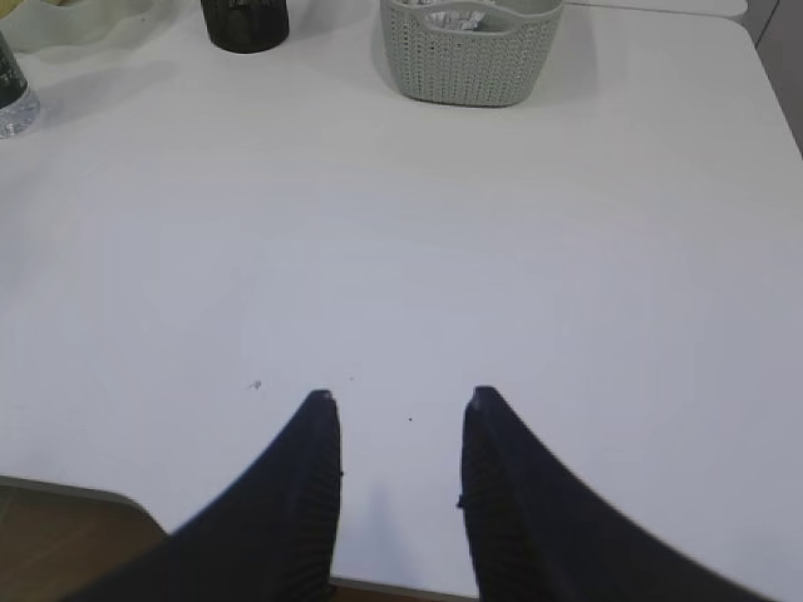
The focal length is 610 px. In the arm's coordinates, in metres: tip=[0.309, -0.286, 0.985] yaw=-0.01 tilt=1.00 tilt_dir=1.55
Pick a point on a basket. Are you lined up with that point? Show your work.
Basket: at (489, 65)
Where the gripper would land if it went straight down: (379, 568)
Offset right in the image: about 0.087 m
Offset up in the image: about 0.370 m
Image right, in the arm's axes = (cos(yaw), sin(yaw)) = (cos(-0.01), sin(-0.01)) = (1.000, -0.010)
Image up, in the arm's axes = (-sin(yaw), cos(yaw)) = (0.010, 1.000)
Move = offset right * image right + offset up * image up = 0.087 * (1.000, -0.010) + 0.370 * (0.010, 1.000) = (0.091, 0.369) m
New position = tip + move = (0.309, -0.286) + (0.091, 0.369) = (0.400, 0.083) m
Distance to move = sqrt(0.091^2 + 0.369^2) = 0.380 m
Lined up (within 0.02 m)? 0.380 >= 0.02, so no
